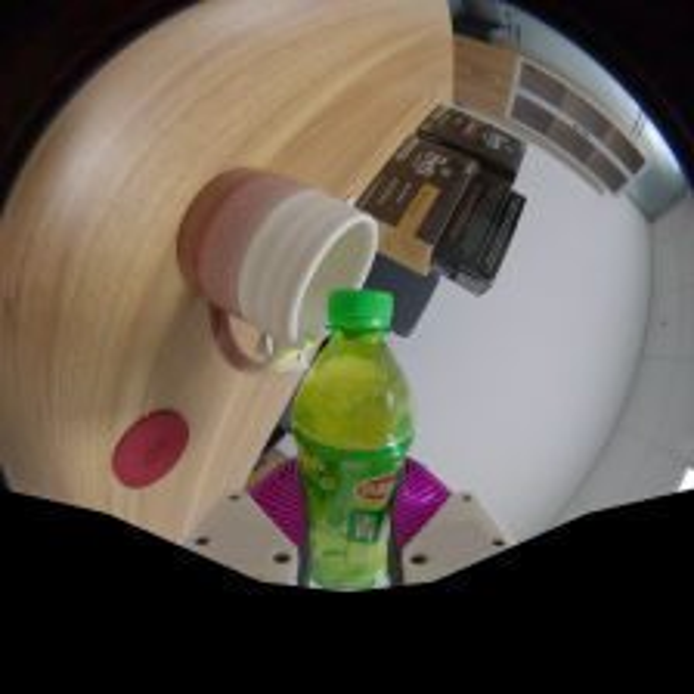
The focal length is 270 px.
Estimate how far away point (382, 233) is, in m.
0.284
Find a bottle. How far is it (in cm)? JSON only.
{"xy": [357, 435], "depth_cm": 9.1}
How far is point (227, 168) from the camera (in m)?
0.112
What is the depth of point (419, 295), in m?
1.247
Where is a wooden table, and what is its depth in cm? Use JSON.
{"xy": [187, 156], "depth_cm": 8.4}
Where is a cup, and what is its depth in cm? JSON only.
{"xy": [289, 255], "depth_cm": 9.5}
